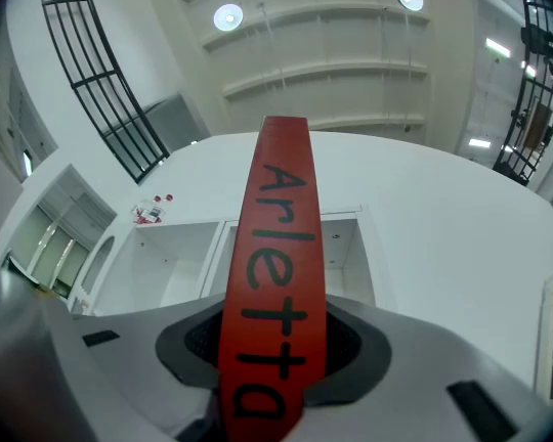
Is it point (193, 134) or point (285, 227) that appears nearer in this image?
point (285, 227)

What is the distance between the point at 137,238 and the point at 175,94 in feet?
12.809

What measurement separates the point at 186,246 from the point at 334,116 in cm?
465.8

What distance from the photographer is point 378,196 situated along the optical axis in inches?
23.94

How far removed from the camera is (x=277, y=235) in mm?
85

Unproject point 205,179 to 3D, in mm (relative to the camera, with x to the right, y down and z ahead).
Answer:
(-543, -313, 1099)

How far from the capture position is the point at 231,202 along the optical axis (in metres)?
0.822

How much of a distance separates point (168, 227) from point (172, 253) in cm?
21.7

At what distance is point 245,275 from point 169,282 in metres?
0.695

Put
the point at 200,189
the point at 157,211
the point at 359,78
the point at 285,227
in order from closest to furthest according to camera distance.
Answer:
1. the point at 285,227
2. the point at 157,211
3. the point at 200,189
4. the point at 359,78

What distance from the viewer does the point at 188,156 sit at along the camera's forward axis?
5.591ft

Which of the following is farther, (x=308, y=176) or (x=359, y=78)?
(x=359, y=78)

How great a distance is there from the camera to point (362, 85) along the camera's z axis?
2.813 meters

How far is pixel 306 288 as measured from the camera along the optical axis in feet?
0.241

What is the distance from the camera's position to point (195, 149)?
5.954ft

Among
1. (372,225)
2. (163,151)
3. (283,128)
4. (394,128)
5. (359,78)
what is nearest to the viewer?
(283,128)

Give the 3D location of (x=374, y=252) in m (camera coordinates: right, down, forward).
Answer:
(0.155, 0.051, 0.224)

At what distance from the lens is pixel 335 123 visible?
3.734 metres

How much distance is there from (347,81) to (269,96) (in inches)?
79.78

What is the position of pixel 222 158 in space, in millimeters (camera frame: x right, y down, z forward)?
(-490, -571, 1308)

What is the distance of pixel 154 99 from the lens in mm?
1958

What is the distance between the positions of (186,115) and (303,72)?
297.4 cm

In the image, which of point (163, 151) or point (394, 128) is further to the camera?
point (394, 128)
